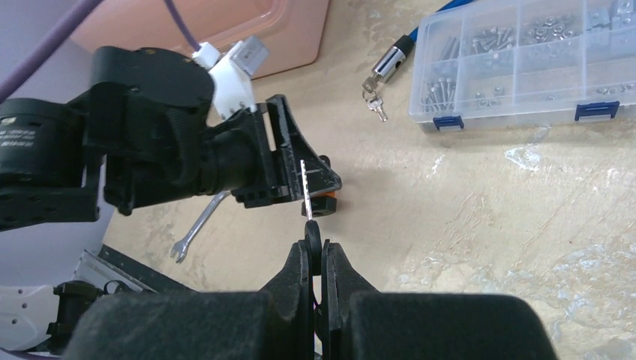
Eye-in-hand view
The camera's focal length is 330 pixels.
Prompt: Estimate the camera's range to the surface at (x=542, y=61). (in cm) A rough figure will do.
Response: 29 centimetres.

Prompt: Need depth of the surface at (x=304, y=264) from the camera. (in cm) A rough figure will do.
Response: 11 centimetres.

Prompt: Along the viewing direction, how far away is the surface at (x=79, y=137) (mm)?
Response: 217 millimetres.

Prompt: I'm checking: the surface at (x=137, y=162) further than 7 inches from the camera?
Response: Yes.

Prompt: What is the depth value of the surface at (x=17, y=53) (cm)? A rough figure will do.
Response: 58 centimetres.

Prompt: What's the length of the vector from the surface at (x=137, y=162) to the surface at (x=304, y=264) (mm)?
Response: 176 millimetres.

